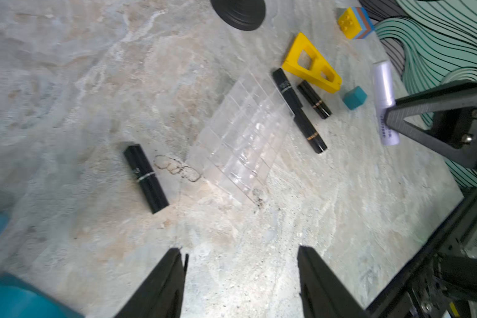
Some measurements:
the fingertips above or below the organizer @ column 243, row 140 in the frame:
Below.
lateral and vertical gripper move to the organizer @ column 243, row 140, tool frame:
Right 0.4 cm; down 5.3 cm.
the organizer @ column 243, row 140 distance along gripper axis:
21.4 cm.
